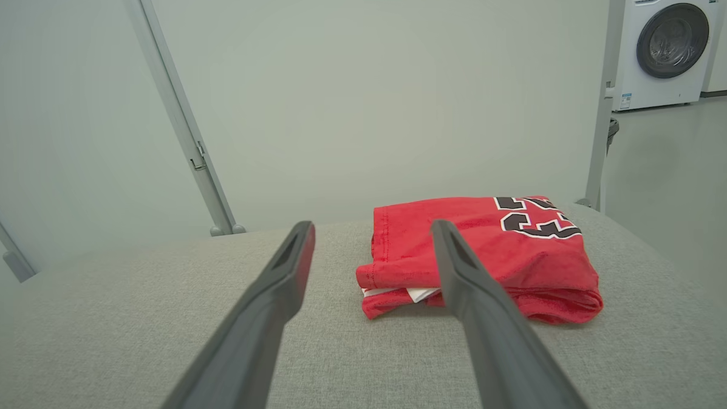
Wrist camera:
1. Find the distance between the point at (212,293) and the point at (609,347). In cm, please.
39.9 cm
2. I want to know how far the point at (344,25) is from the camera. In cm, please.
60.2 cm
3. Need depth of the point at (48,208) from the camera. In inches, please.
34.7 in
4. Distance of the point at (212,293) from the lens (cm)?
36.5 cm
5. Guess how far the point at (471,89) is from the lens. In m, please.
0.610 m
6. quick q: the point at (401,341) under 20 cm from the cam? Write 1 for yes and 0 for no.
0
